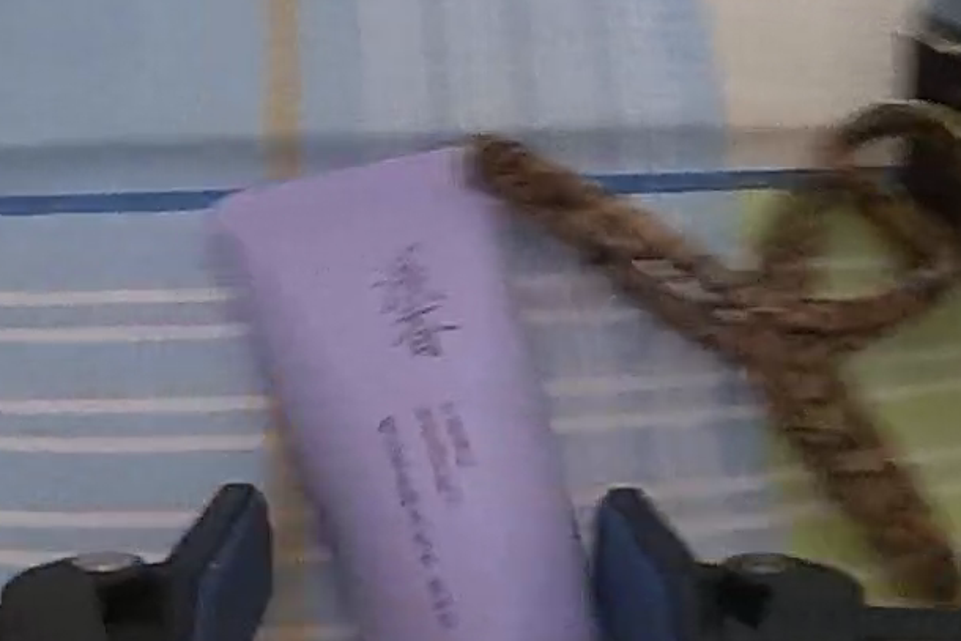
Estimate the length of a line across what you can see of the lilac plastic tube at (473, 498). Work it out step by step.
Actual span ≈ 3.3 cm
Edges: (321, 536), (563, 476)
Apparent span = √((563 − 321)² + (536 − 476)²) = 249 px
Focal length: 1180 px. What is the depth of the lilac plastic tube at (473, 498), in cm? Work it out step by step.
Distance = focal length × actual span ÷ apparent span = 1180 × 3.3 ÷ 249 = 15.6 cm
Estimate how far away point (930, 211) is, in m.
0.174
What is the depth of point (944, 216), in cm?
17.1
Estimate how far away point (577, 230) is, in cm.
18.1
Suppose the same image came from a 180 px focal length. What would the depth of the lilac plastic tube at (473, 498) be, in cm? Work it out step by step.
Distance = focal length × actual span ÷ apparent span = 180 × 3.3 ÷ 249 = 2.4 cm
